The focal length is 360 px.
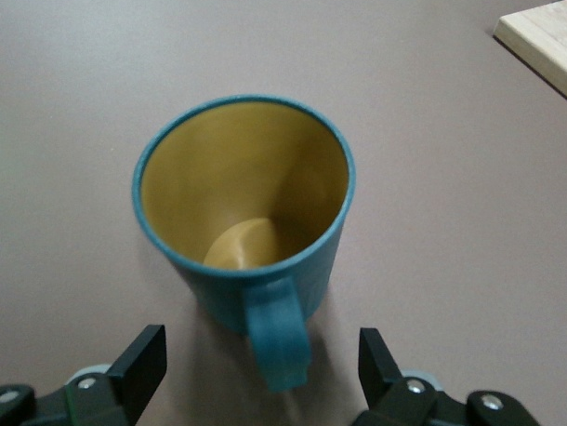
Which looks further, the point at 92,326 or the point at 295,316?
the point at 92,326

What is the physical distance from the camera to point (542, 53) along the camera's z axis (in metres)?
0.300

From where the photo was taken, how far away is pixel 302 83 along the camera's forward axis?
30.6 cm

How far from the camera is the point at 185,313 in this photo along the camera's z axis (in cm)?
20.1

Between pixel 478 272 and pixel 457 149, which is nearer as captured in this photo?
pixel 478 272

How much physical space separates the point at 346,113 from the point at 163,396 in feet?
0.748

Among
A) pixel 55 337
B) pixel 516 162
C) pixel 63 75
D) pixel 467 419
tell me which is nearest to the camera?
pixel 467 419

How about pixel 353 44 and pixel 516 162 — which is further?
pixel 353 44

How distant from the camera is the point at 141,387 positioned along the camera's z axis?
0.128m

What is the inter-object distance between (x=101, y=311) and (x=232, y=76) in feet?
0.703

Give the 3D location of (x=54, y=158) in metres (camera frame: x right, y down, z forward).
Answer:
(-0.170, -0.040, 0.266)

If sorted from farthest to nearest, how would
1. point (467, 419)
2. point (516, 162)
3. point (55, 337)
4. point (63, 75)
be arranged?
point (63, 75) > point (516, 162) > point (55, 337) > point (467, 419)

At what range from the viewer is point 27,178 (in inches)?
10.12

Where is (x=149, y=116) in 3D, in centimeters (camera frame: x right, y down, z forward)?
(-10.8, -7.7, 28.8)

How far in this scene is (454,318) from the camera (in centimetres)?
19.5

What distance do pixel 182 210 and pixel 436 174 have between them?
0.573 ft

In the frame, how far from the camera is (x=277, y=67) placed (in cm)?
31.9

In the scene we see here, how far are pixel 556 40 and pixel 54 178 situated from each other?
0.420 m

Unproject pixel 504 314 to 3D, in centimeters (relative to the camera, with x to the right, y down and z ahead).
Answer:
(12.1, 5.6, 19.6)

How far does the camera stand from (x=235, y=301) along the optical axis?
128 mm

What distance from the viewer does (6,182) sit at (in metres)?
0.255

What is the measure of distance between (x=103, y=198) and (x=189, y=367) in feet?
0.430

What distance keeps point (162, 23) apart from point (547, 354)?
41.1 centimetres
